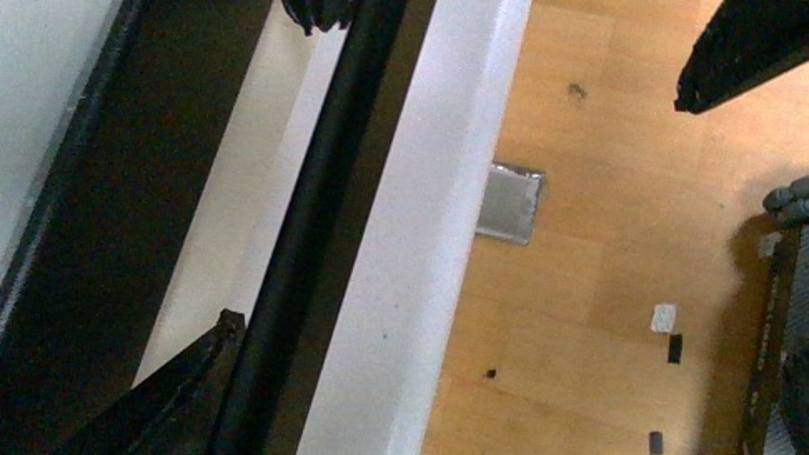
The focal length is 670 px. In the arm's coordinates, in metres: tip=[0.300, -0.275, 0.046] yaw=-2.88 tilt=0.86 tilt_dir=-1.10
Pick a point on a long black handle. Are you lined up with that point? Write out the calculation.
Long black handle: at (300, 237)
Spot straight below the gripper: (581, 393)
Error right in the image ≈ -0.025 m
Error up in the image ≈ 0.010 m
Image right, in the arm's axes = (cos(yaw), sin(yaw)) = (cos(-2.88), sin(-2.88)) = (-0.966, -0.259)
Image up, in the arm's axes = (-sin(yaw), cos(yaw)) = (0.259, -0.966)
Move = error right × image right + error up × image up = -0.025 × (-0.966, -0.259) + 0.010 × (0.259, -0.966) = (0.027, -0.003) m
Goal = tip + move = (0.300, -0.275) + (0.027, -0.003) = (0.327, -0.278) m
Length of the move = √(0.027² + (-0.003)²) = 0.027 m
Lined up (within 0.02 m)? 0.027 ≥ 0.02, so no
